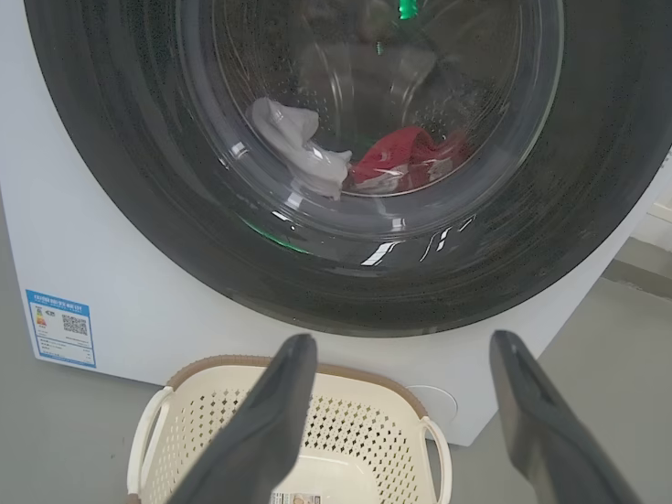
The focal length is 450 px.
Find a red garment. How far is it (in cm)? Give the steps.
Pixel: (407, 161)
Endpoints: (351, 173), (465, 144)
Size in pixels = sqrt((465 - 351)**2 + (173 - 144)**2) = 118 px
Real size ~ 12.7 cm
Distance from the camera = focal length * real size / size in pixels = 450 * 12.7 / 118 = 48.4 cm
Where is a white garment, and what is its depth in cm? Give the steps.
Pixel: (285, 124)
Endpoints: (264, 97), (341, 185)
Size in pixels = sqrt((341 - 264)**2 + (185 - 97)**2) = 117 px
Real size ~ 11.9 cm
Distance from the camera = focal length * real size / size in pixels = 450 * 11.9 / 117 = 45.8 cm
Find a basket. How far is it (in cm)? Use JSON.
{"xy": [362, 465], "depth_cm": 59.7}
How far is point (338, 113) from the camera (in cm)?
48.5
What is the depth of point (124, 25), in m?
0.314
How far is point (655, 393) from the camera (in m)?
1.007
